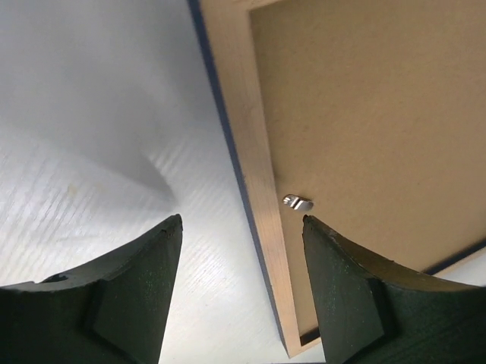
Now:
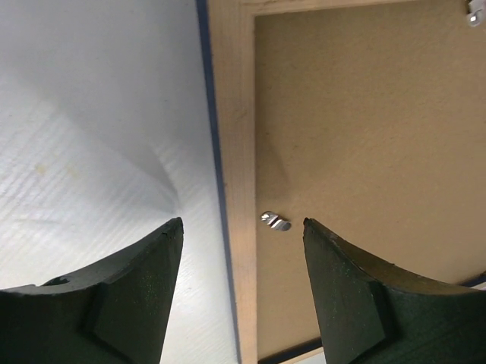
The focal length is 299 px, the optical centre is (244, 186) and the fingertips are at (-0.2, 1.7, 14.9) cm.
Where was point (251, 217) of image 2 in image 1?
[274, 202]
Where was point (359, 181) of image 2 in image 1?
[374, 150]
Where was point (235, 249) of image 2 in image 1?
[263, 235]
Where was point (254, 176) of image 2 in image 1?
[270, 163]
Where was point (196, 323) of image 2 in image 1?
[235, 310]
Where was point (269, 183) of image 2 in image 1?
[285, 168]
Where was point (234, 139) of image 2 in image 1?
[246, 132]
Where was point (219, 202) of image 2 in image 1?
[240, 192]
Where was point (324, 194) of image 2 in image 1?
[341, 169]
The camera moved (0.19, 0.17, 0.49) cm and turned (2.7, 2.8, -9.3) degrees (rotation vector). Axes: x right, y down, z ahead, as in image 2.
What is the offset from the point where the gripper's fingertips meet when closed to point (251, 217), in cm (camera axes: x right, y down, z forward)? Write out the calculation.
Same point in image 1: (274, 202)
Lens distortion: small
With the camera's turn undone = (274, 202) rotated by (-2.7, -2.8, 9.3) degrees = (255, 220)
Shift in x = 255 - 251 = 4 px, too small to triangulate
Depth ≈ 16.5 cm
Right of the camera = (x - centre x) * depth / focal length = (251 - 244) * 16.5 / 299 = 0.4 cm
Down from the camera = (y - centre y) * depth / focal length = (217 - 186) * 16.5 / 299 = 1.7 cm
Offset = (right, down, depth) - fingertips = (0.4, 1.7, 16.5) - (-0.2, 1.7, 14.9) = (0.6, 0.0, 1.6) cm
Is that point where the fingertips would close? maybe
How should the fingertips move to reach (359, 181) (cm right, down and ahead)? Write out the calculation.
Same point in image 1: (374, 150)
Lens distortion: small
With the camera's turn undone = (374, 150) rotated by (-2.7, -2.8, 9.3) degrees = (360, 185)
Shift in y = 185 - 181 = 4 px, too small to triangulate
Depth ≈ 17.7 cm
Right of the camera = (x - centre x) * depth / focal length = (359 - 244) * 17.7 / 299 = 6.8 cm
Down from the camera = (y - centre y) * depth / focal length = (181 - 186) * 17.7 / 299 = -0.3 cm
Offset = (right, down, depth) - fingertips = (6.8, -0.3, 17.7) - (-0.2, 1.7, 14.9) = (7.0, -2.0, 2.8) cm
Is that point where the fingertips would close? no
